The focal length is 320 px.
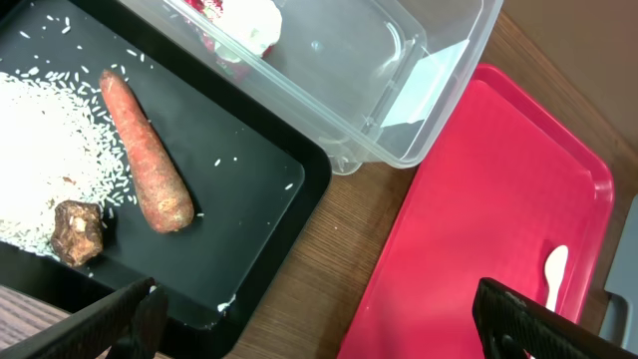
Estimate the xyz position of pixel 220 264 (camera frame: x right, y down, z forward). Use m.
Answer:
(-0.083, 0.071, 0.273)

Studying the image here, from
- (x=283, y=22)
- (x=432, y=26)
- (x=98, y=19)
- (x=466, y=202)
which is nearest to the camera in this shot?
(x=98, y=19)

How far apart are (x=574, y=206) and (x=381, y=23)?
0.355 metres

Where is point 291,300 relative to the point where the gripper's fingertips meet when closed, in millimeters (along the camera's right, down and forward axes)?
(-24, 76, 200)

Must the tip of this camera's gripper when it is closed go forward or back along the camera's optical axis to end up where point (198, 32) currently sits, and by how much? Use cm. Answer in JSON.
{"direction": "forward", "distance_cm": 10.0}

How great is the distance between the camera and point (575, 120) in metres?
0.441

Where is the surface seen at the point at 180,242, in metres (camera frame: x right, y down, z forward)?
(-0.112, 0.051, 0.263)

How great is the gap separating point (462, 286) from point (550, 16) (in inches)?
14.84

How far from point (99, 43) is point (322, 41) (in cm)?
18.6

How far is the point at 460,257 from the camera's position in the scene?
361mm

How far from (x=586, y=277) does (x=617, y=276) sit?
0.073 meters

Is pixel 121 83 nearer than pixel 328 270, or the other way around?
pixel 121 83

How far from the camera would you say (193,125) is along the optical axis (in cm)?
26.9

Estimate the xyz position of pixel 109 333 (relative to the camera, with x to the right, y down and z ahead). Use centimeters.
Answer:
(-4.7, 3.5, 7.2)

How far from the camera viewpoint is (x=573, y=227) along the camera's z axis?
427 millimetres

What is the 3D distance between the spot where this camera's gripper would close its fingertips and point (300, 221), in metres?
0.177

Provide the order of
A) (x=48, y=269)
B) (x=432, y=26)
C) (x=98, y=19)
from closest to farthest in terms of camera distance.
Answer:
(x=48, y=269)
(x=98, y=19)
(x=432, y=26)

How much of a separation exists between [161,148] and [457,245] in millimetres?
312

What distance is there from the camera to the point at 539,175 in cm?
40.9

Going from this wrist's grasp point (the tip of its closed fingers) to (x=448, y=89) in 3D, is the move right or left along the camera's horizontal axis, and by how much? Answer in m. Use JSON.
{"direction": "right", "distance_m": 0.099}

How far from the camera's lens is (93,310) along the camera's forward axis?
71mm

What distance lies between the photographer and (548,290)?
1.304 ft

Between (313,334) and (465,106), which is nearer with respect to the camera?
(313,334)

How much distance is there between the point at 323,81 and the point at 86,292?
256mm

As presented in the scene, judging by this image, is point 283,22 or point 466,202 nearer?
point 283,22

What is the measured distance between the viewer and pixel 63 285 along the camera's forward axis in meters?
0.219

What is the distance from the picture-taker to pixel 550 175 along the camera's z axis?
41.6 centimetres
